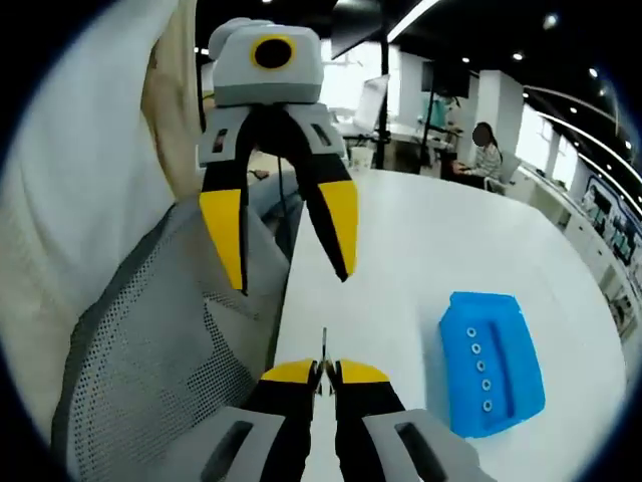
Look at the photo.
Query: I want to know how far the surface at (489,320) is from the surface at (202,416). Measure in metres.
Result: 0.384 metres
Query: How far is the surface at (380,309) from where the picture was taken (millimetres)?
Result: 263 millimetres
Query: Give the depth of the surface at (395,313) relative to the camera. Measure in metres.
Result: 0.258 metres
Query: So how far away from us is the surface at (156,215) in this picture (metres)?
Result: 0.141 metres
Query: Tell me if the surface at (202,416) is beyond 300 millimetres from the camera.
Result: no
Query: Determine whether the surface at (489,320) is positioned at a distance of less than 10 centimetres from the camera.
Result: no
